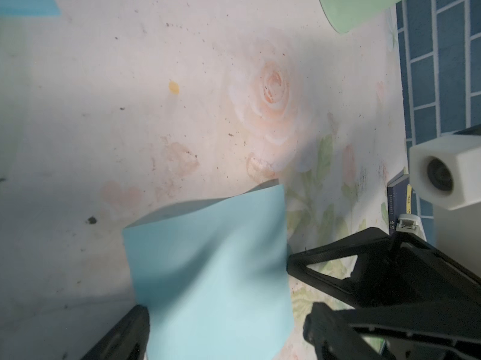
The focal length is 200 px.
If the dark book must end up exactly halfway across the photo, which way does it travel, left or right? Left.
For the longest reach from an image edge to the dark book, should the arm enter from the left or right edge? Left.
